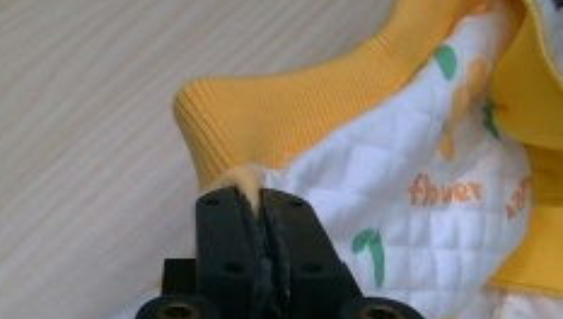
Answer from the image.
Say whether the spot at pixel (329, 317) is located less than 10 cm from the camera that shot this.
yes

For the log: distance between the spot at pixel (547, 30) and the spot at pixel (329, 317)? In centimeters, please.
approx. 10.8 cm

Of the two, the spot at pixel (274, 209) and the spot at pixel (225, 90), which one is farther back?
the spot at pixel (225, 90)

checking depth order, the spot at pixel (269, 276) or the spot at pixel (547, 30) nearer the camera?
the spot at pixel (269, 276)

The spot at pixel (489, 102) is how far from the camera? In centimeters, please.
approx. 16.5 cm

